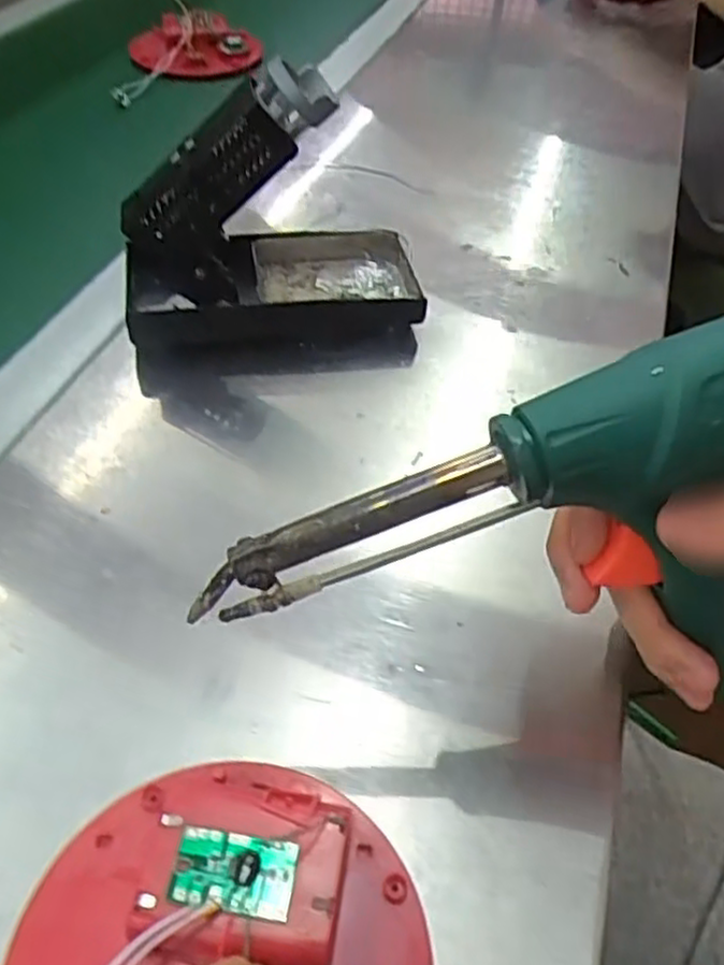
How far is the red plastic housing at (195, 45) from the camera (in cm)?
76.6
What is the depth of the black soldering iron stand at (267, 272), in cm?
42.1
